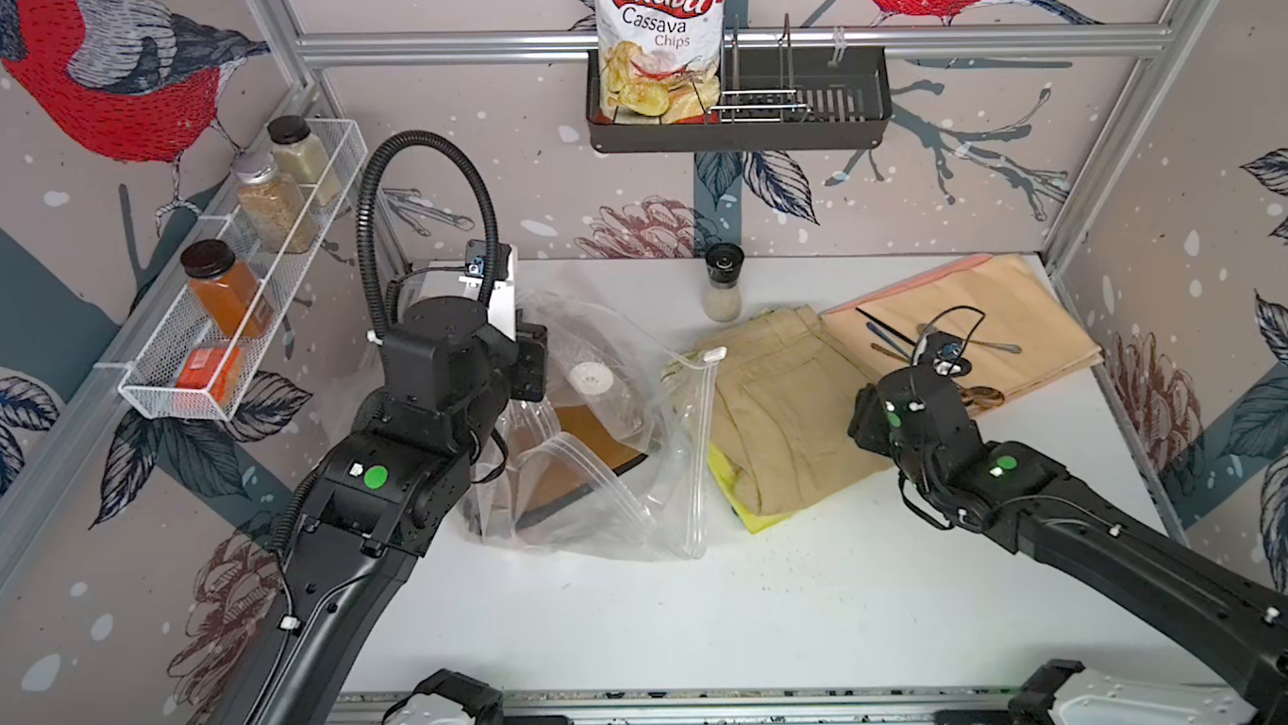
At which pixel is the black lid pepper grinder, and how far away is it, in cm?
(724, 259), 107.8 cm
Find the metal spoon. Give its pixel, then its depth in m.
(1008, 346), 1.120 m
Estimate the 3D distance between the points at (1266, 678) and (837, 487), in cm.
48.5
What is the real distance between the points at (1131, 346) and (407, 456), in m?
1.069
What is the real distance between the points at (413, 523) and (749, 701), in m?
0.539
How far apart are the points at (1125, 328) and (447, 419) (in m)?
1.054
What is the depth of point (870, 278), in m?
1.202
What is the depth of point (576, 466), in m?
0.712
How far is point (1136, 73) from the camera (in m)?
0.999
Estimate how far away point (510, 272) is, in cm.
58.4
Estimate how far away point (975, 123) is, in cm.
111.0
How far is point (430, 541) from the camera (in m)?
0.476
